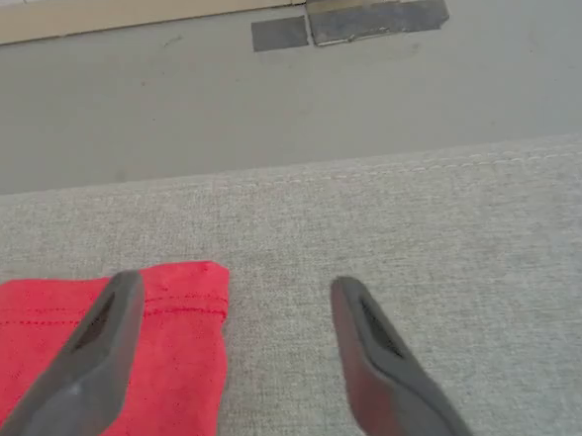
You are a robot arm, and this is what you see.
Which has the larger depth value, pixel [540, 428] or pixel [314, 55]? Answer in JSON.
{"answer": "pixel [314, 55]"}
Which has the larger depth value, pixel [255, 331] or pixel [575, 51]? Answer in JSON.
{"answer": "pixel [575, 51]"}
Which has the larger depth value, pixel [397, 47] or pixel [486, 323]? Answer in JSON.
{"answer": "pixel [397, 47]"}
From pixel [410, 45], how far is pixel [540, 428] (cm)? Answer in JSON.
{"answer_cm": 60.0}
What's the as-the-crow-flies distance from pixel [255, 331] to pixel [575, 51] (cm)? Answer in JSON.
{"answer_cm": 69.4}
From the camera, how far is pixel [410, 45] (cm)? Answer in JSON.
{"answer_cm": 68.1}
